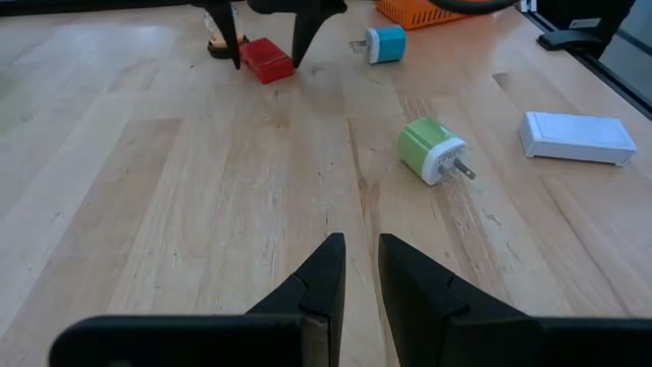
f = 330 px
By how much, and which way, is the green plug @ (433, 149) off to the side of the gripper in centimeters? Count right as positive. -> 5.3
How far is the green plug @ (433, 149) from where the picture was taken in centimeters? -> 19.9
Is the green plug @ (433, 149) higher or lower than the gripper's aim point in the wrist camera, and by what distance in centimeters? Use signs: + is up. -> 0.9
